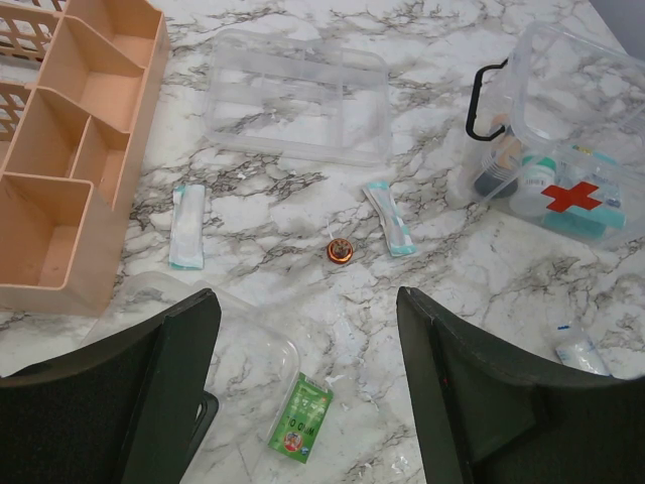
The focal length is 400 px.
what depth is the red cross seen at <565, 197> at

16.1 inches

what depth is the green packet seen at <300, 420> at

12.5 inches

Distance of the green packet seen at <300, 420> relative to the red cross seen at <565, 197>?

13.6 inches

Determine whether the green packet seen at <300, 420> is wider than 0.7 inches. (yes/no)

yes

